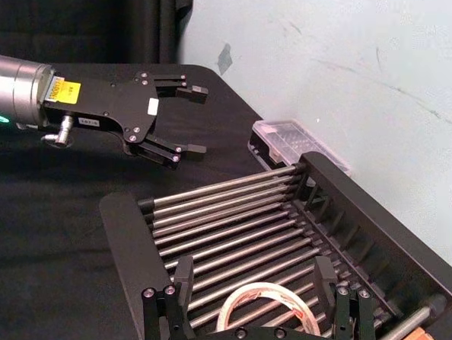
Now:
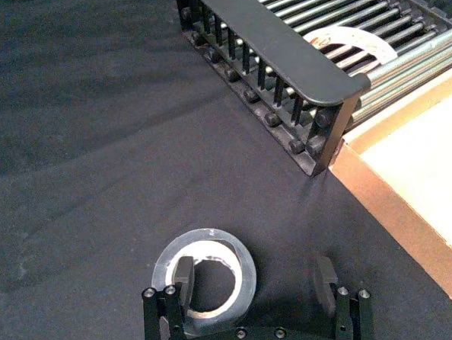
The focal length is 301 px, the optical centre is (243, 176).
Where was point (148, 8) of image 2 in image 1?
[96, 212]
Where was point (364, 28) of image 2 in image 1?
[297, 278]
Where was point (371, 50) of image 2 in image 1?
[298, 314]
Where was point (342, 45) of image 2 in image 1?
[271, 300]
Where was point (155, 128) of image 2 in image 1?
out of view
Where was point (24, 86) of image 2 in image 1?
out of view
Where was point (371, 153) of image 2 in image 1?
out of view
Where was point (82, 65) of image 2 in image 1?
out of view
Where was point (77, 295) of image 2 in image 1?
out of view
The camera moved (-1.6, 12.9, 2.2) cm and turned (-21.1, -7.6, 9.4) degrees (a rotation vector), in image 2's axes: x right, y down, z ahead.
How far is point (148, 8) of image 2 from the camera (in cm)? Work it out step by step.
Same point in image 1: (96, 212)
Lens distortion: small
With the camera's turn undone = (96, 212) rotated by (21.1, 7.6, -9.4) degrees = (140, 121)
Disparity in y = 121 - 8 = 113 px
Pixels from centre = 121 - 176 = -55 px
Depth = (focal length * move down - pixels from centre * move ahead) / disparity = (301 * 12.9 - (-55) * 2.2) / 113 = (3882.9 - (-121)) / 113 = 4003.9 / 113 = 35.4 cm
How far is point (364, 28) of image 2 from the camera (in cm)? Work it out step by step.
Same point in image 1: (297, 278)
Lens distortion: small
With the camera's turn undone = (297, 278) rotated by (21.1, 7.6, -9.4) degrees = (343, 152)
Disparity in y = 152 - 28 = 124 px
Pixels from centre = 152 - 176 = -24 px
Depth = (focal length * move down - pixels from centre * move ahead) / disparity = (301 * 12.9 - (-24) * 2.2) / 124 = (3882.9 - (-52.8)) / 124 = 3935.7 / 124 = 31.7 cm
